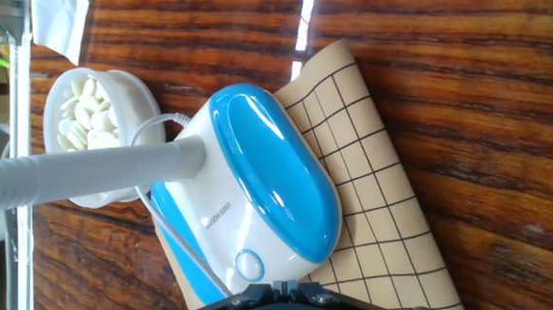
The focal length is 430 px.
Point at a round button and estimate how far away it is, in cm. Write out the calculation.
Pixel: (250, 269)
Opposite edges: (237, 254), (261, 277)
Span in pixels = √((261 - 237)² + (277 - 254)²) = 33 px
Physical span ≈ 2.6 cm
Depth = focal length · physical span / span in pixels = 430 · 2.6 / 33 = 33.9 cm
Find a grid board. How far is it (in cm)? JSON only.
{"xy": [385, 269], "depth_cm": 29.2}
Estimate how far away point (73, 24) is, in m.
0.476
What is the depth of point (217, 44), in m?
0.370
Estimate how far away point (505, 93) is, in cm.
25.1
